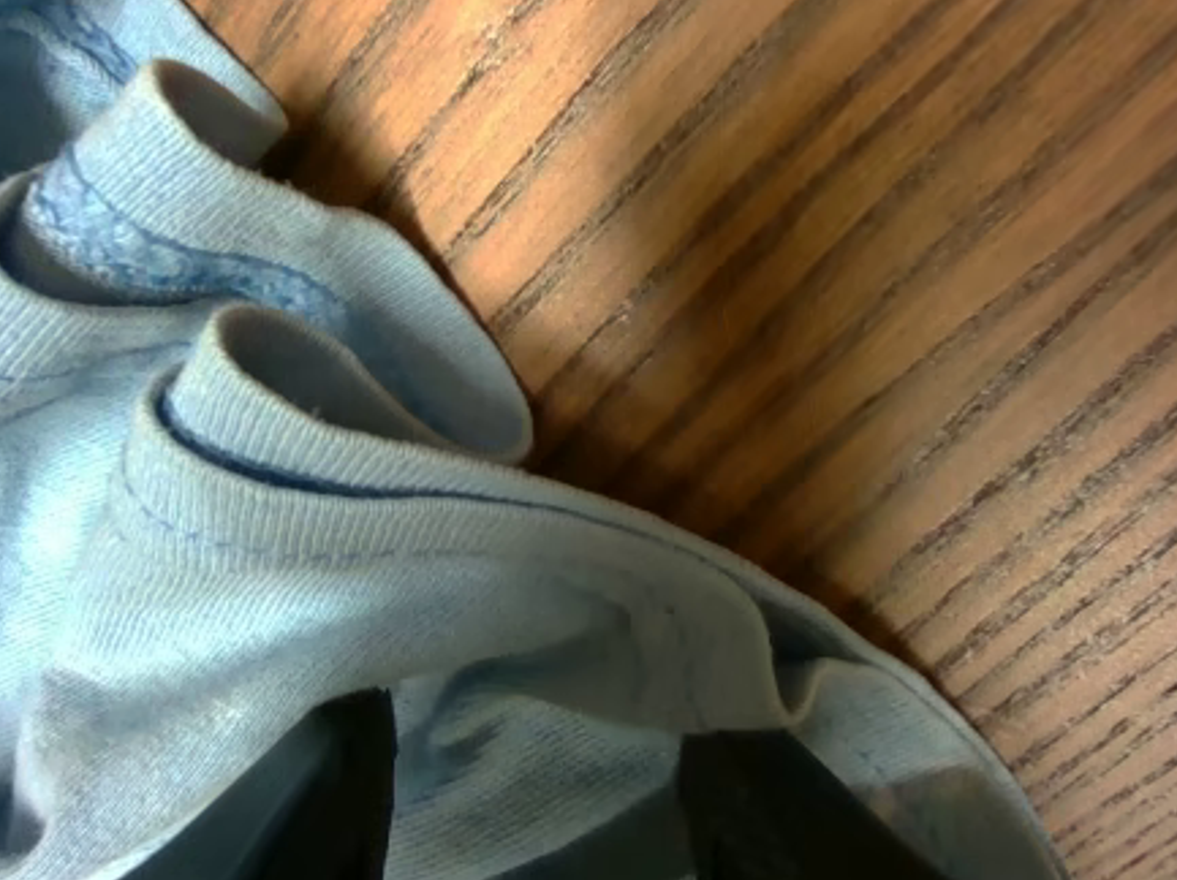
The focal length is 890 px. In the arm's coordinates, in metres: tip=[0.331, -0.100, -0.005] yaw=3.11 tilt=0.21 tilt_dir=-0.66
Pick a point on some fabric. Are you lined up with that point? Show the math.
Fabric: at (104, 506)
Going straight down, the gripper lands at: (533, 727)
Gap right in the image ≈ -0.045 m
Gap up in the image ≈ 0.025 m
Image right, in the arm's axes = (cos(yaw), sin(yaw)) = (cos(3.11), sin(3.11)) = (-1.000, 0.032)
Image up, in the arm's axes = (-sin(yaw), cos(yaw)) = (-0.032, -1.000)
Move = gap right × image right + gap up × image up = -0.045 × (-1.000, 0.032) + 0.025 × (-0.032, -1.000) = (0.044, -0.026) m
New position = tip + move = (0.331, -0.100) + (0.044, -0.026) = (0.375, -0.126) m
Length of the move = √(0.044² + (-0.026)²) = 0.051 m
Lined up (within 0.02 m)? 0.051 ≥ 0.02, so no
